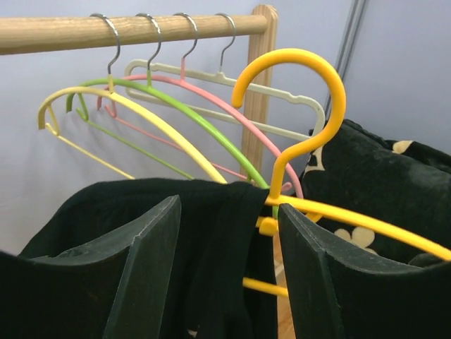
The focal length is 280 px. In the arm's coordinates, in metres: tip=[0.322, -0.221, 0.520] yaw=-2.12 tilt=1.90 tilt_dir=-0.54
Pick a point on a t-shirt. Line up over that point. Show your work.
T-shirt: pixel (221, 248)
Spot straight below the gripper: (221, 296)
Gap right in the picture ≈ -0.002 m
Gap up in the picture ≈ 0.015 m
Picture right, in the arm's axes = (cos(yaw), sin(yaw)) = (cos(-2.12), sin(-2.12)) = (-0.522, -0.853)
Picture up, in the arm's axes = (-sin(yaw), cos(yaw)) = (0.853, -0.522)
Move = gap right · picture right + gap up · picture up = -0.002 · (-0.522, -0.853) + 0.015 · (0.853, -0.522) = (0.014, -0.006) m
Target = tip + move = (0.322, -0.221) + (0.014, -0.006) = (0.336, -0.227) m
Distance to move = √(0.014² + (-0.006)²) = 0.015 m
Lined up to begin with (within 0.02 m)? 0.015 < 0.02, so yes
